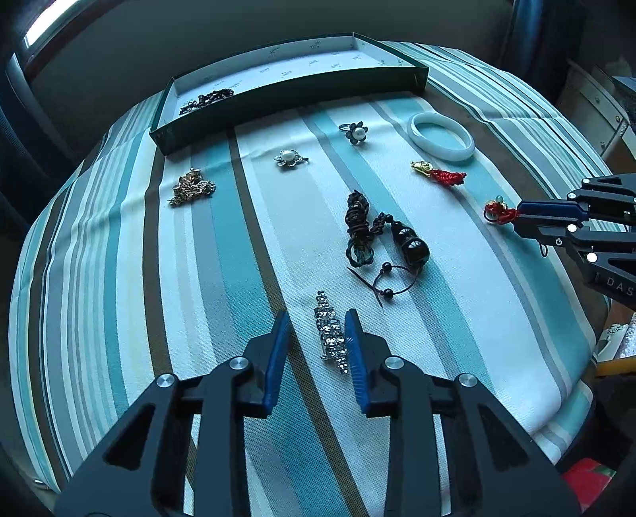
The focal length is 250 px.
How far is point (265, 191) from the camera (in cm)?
17.6
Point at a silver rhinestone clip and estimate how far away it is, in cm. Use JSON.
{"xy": [330, 338], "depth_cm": 12.2}
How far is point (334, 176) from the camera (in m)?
0.178
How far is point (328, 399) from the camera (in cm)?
11.2
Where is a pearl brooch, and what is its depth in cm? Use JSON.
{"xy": [289, 158], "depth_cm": 18.4}
